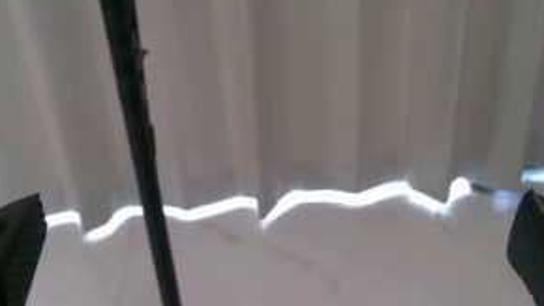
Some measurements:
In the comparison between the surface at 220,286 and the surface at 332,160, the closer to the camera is the surface at 220,286.
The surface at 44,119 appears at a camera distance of 1.3 metres.
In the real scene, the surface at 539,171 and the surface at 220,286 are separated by 0.8 metres, point to point.
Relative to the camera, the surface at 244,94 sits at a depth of 1.3 metres.
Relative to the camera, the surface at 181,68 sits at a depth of 1.3 metres.
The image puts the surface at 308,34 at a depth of 1.3 metres.
